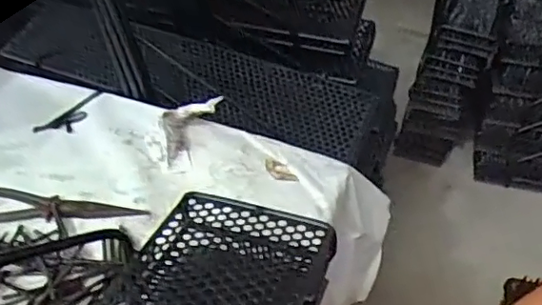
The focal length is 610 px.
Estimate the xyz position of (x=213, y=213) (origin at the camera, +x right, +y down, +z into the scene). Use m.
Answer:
(-0.051, 0.055, 0.564)

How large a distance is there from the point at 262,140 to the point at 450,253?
0.98 m

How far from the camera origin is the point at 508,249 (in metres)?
1.63

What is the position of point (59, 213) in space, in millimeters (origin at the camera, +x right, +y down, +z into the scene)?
(-223, 64, 674)

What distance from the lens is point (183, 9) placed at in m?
1.12

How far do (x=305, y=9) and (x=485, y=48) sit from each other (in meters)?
0.80

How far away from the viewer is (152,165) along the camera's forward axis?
0.76 metres

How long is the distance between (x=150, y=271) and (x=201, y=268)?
0.131ft

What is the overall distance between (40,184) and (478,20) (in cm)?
135.6

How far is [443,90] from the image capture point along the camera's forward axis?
169.1 centimetres

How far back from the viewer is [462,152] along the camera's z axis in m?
1.80

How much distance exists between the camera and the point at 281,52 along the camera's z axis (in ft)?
3.68

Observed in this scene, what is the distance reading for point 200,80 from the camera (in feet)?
2.98

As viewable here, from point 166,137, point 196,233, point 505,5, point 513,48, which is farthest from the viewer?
point 505,5

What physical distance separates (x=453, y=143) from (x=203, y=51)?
39.58 inches

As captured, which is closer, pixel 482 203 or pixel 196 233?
pixel 196 233

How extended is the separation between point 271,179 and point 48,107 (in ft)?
1.14

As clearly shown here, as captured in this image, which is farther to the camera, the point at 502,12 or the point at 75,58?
the point at 502,12

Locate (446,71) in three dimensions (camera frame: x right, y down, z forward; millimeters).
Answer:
(486, -226, 1671)

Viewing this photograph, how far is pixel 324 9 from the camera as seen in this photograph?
41.88 inches

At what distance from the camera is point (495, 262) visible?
5.383 feet

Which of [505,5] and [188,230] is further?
[505,5]

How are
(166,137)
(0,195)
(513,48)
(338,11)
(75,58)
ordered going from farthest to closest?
(513,48), (338,11), (75,58), (166,137), (0,195)
